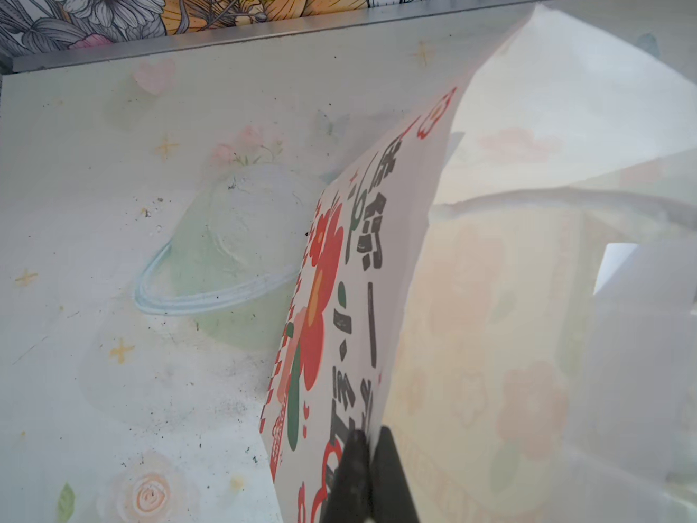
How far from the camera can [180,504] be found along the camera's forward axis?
35.6 cm

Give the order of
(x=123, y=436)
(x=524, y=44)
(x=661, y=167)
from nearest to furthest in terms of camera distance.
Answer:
(x=524, y=44) < (x=661, y=167) < (x=123, y=436)

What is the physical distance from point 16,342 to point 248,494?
0.28 metres

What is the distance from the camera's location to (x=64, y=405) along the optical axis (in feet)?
1.25

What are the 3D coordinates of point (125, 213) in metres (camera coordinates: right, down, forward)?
(-0.249, -0.051, 0.417)

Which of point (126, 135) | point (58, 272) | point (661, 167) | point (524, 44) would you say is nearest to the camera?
point (524, 44)

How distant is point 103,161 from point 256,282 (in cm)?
23.1

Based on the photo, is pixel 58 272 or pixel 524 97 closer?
pixel 524 97

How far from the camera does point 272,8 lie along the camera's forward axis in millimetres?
461

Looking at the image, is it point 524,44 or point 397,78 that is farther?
point 397,78

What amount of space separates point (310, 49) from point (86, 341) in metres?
0.40

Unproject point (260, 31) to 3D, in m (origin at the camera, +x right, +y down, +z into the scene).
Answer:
(-0.114, -0.282, 0.467)

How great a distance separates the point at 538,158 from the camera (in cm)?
13.3

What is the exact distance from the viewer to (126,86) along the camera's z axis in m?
0.45

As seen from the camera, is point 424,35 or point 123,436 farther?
point 424,35

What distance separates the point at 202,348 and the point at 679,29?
2.215 ft

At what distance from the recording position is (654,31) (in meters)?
0.42

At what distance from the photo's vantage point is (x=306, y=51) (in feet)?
1.46

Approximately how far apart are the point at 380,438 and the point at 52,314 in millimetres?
446

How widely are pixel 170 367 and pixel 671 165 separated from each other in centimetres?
41.8

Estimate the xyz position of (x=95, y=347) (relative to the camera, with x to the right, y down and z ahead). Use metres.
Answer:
(-0.260, 0.082, 0.390)

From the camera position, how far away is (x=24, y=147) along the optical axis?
0.44 meters

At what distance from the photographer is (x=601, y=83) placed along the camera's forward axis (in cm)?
9.8
